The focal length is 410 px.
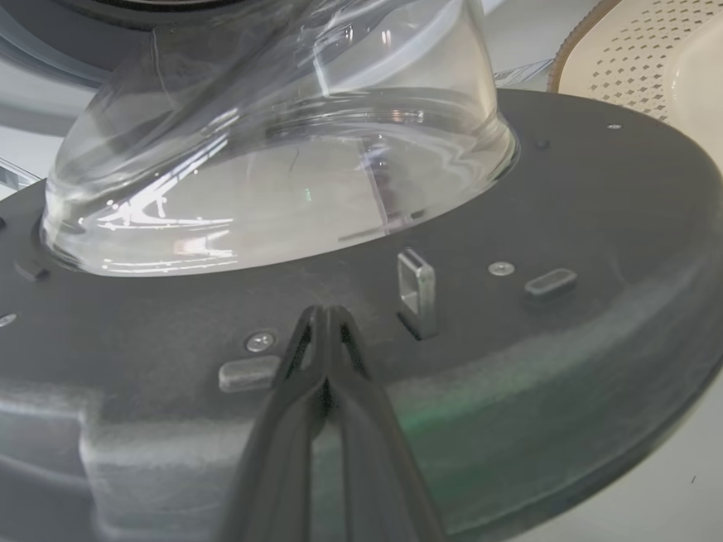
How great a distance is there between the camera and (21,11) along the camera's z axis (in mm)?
171

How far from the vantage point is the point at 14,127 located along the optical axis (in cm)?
25.5

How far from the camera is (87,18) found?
0.772 ft

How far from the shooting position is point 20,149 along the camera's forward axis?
0.28m

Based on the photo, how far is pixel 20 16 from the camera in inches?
6.74

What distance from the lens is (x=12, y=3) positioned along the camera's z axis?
0.16 m

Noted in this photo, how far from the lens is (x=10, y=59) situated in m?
0.20

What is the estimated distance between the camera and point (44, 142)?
0.945 feet
